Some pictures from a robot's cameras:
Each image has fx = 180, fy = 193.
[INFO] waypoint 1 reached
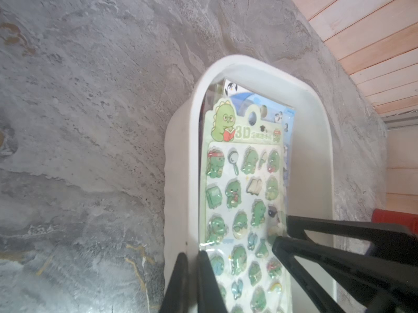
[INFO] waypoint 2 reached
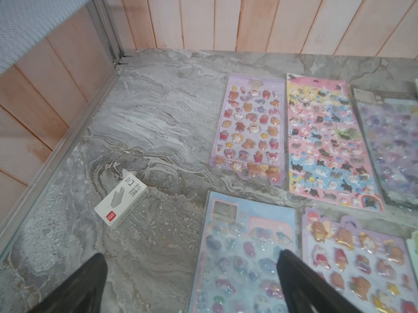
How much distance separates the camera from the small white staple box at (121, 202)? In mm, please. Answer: Approximately 190 mm.
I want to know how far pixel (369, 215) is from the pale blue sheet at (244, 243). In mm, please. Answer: That's roughly 137 mm.
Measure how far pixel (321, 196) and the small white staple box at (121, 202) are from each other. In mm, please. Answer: I'd say 227 mm.
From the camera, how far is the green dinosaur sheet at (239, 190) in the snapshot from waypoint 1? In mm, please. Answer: Estimated at 127 mm.
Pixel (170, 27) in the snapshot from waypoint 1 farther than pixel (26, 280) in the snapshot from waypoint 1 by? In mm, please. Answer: Estimated 62 mm.
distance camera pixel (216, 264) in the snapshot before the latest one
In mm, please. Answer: 115 mm, roughly.
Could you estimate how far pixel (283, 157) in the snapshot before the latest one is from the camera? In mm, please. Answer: 154 mm from the camera.
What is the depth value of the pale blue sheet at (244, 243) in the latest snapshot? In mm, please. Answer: I'd say 183 mm.
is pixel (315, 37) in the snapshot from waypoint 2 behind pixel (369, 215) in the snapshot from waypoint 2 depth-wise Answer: yes
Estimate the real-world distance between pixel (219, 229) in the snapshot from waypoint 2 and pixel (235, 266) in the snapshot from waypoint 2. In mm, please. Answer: Around 35 mm.
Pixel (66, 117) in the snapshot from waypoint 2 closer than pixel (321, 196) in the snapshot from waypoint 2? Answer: no
